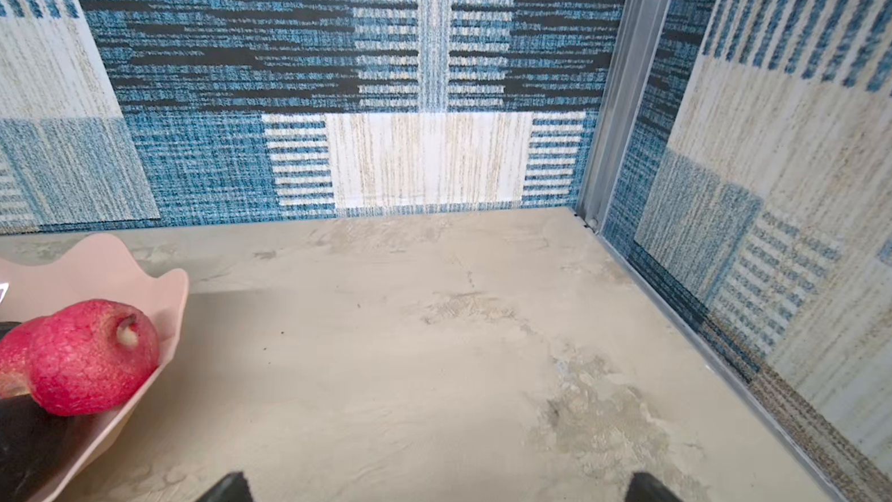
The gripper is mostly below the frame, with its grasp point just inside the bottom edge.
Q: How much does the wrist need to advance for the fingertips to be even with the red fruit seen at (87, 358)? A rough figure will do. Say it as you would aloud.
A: Nine centimetres.
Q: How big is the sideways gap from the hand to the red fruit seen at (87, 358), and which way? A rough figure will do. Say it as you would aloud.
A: Left by seventeen centimetres.
